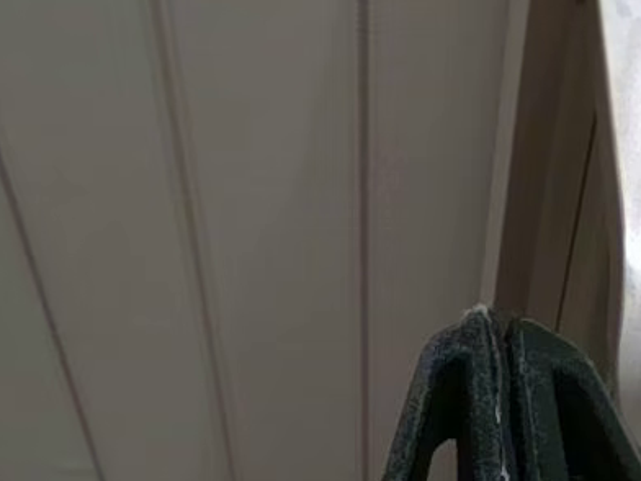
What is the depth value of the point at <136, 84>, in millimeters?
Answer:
674 millimeters.
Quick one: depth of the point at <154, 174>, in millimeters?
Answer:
728 millimeters.
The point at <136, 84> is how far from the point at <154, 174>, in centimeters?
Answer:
7.4 centimeters.
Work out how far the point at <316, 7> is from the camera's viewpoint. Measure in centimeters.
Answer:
62.1 centimeters.
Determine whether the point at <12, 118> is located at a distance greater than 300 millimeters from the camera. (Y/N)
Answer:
Y.
